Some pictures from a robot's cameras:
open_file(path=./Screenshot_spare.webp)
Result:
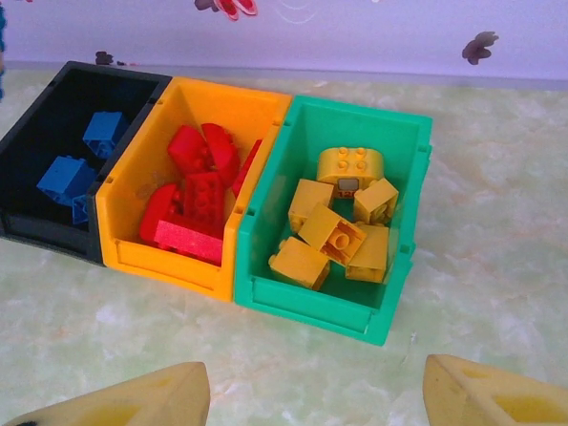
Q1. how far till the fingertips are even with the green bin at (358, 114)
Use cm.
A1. Approx. 25.5 centimeters

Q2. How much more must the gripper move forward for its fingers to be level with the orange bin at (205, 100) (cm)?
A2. Approx. 30.0 centimeters

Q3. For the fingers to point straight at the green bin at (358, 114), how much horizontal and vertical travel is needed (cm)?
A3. Right 4.0 centimeters, then up 2.9 centimeters

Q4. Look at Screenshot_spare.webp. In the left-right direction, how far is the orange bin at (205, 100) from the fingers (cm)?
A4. Left 9.9 centimeters

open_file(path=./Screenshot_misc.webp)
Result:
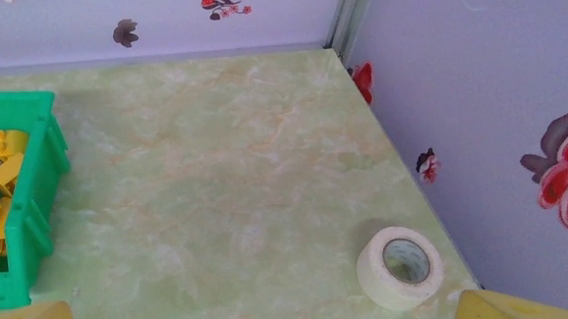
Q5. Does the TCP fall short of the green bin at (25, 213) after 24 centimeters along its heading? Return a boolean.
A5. False

